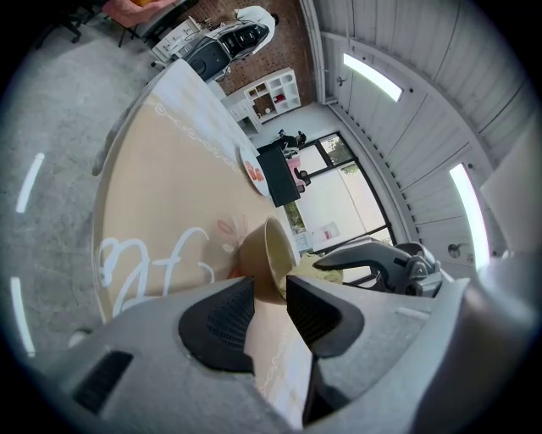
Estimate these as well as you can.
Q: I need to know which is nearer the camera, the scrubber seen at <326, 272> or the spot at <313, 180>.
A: the scrubber seen at <326, 272>
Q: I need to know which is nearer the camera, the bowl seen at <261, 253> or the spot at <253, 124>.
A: the bowl seen at <261, 253>
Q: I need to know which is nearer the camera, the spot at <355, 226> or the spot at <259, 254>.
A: the spot at <259, 254>
